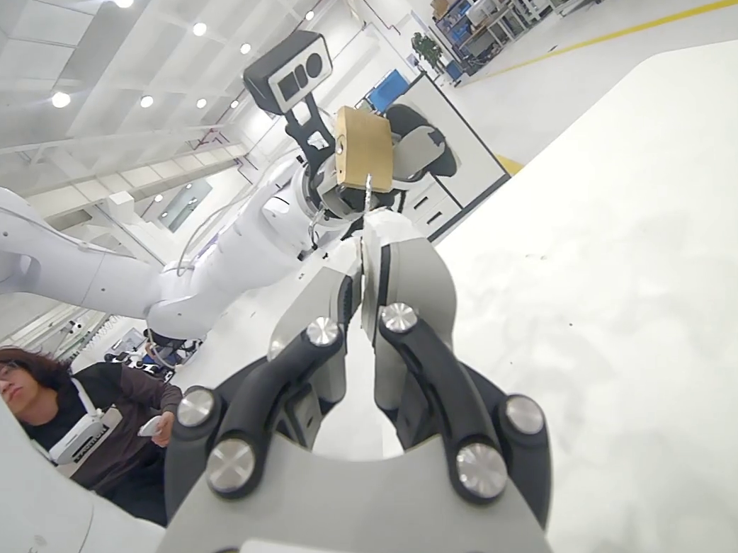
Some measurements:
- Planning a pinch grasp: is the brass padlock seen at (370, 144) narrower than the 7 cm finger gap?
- Yep
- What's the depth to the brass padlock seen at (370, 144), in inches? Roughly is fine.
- Somewhere near 10 in.
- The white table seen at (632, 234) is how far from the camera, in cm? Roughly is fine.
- Somewhere near 29 cm.
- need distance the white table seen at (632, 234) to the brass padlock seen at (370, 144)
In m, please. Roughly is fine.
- Around 0.25 m, point to point.
